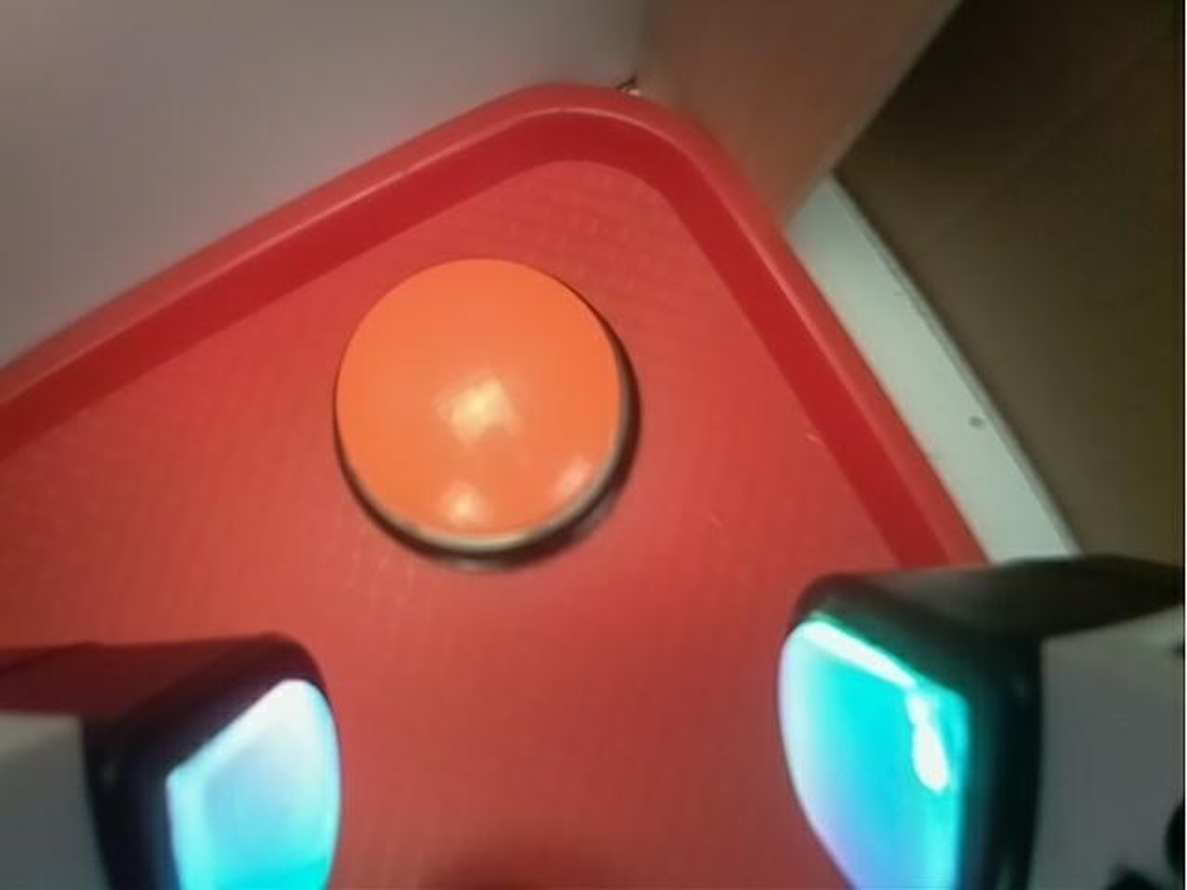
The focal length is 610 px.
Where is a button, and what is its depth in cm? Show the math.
Pixel: (477, 403)
Endpoints: (376, 509), (583, 302)
Size in pixels = sqrt((583 - 376)**2 + (509 - 302)**2) = 293 px
True size ~ 7.4 cm
Distance = focal length * true size / size in pixels = 610 * 7.4 / 293 = 15.4 cm
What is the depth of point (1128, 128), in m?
0.120
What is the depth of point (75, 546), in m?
0.178
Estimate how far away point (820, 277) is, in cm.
20.2
